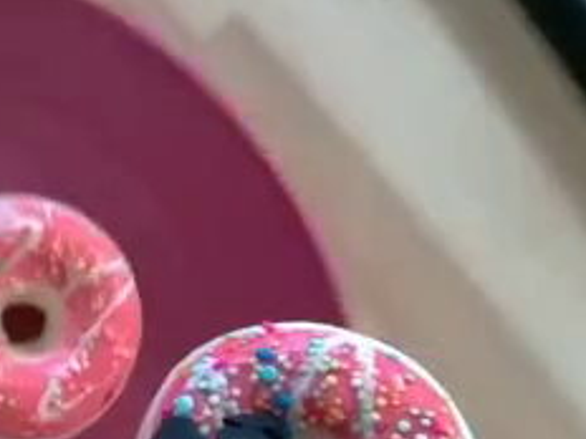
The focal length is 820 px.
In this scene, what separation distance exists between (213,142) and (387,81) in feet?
0.227

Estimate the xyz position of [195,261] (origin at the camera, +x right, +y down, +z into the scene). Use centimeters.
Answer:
(-2.2, 0.9, 18.0)

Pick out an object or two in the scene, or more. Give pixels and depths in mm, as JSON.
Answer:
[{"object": "small pink sprinkled donut", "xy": [362, 432], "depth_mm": 112}]

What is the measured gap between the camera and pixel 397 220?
0.223 m

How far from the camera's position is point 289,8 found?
0.218 meters

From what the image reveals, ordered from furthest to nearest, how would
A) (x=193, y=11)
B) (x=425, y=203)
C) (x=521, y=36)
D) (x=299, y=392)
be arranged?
(x=521, y=36), (x=425, y=203), (x=193, y=11), (x=299, y=392)

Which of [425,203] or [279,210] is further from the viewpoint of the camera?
[425,203]

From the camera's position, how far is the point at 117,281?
6.42 inches

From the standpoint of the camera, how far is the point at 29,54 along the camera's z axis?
0.168 metres

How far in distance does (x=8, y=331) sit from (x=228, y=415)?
0.069 metres

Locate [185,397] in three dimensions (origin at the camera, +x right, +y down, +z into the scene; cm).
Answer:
(-1.5, 2.5, 11.1)

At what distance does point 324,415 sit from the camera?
0.366ft

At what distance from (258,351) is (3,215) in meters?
0.067

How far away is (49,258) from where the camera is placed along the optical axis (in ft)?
0.514

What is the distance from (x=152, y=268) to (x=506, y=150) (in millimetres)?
113

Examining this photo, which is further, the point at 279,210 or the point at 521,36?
the point at 521,36

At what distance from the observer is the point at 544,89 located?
254 mm

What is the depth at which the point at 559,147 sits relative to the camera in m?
0.253
